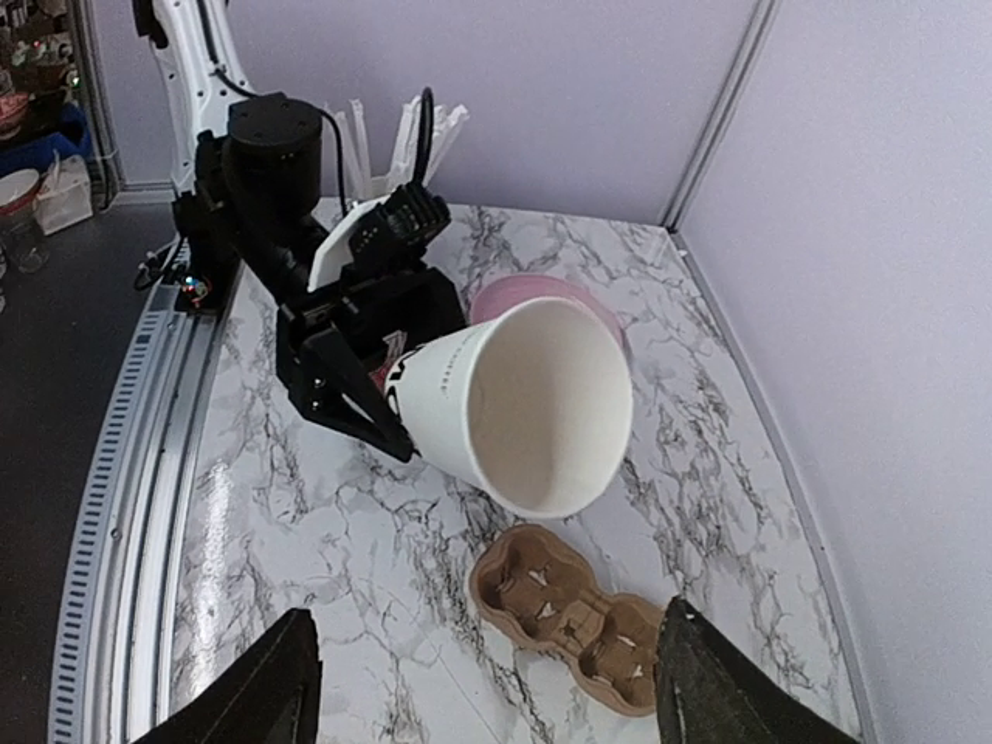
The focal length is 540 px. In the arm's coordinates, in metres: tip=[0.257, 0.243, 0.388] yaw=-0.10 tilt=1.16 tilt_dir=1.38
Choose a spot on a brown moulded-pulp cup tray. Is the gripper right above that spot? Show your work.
Brown moulded-pulp cup tray: at (535, 588)
Spot straight below the gripper: (399, 717)
Offset right in the image ≈ 0.123 m
Offset up in the image ≈ 0.126 m
Image right, in the arm's axes = (cos(yaw), sin(yaw)) = (cos(-0.10), sin(-0.10)) = (0.995, -0.100)
Image up, in the arm's axes = (-sin(yaw), cos(yaw)) = (0.100, 0.995)
Move = offset right · image right + offset up · image up = 0.123 · (0.995, -0.100) + 0.126 · (0.100, 0.995) = (0.135, 0.113) m
Target = tip + move = (0.257, 0.243) + (0.135, 0.113) = (0.392, 0.356) m
Length of the move = √(0.135² + 0.113²) = 0.176 m
Lined up (within 0.02 m)? 0.176 ≥ 0.02, so no
